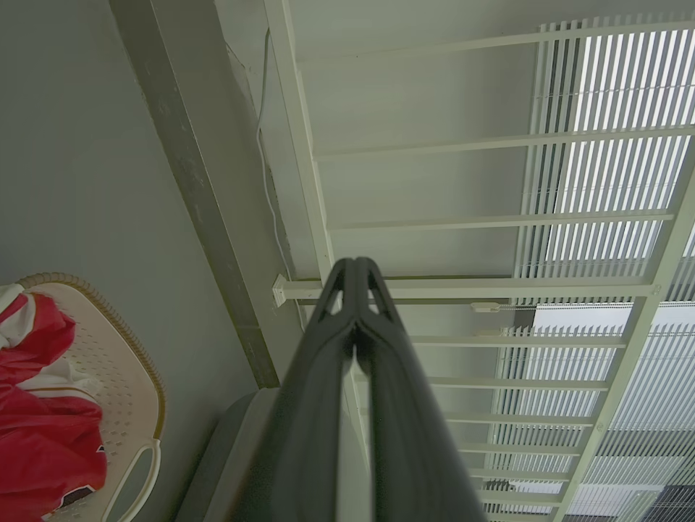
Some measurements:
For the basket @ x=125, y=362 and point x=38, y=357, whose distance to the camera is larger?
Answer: The more distant is the basket @ x=125, y=362.
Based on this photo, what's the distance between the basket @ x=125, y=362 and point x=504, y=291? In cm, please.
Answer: Around 83.1 centimeters, point to point.
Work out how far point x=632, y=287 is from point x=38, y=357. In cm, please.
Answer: About 114.1 centimeters apart.
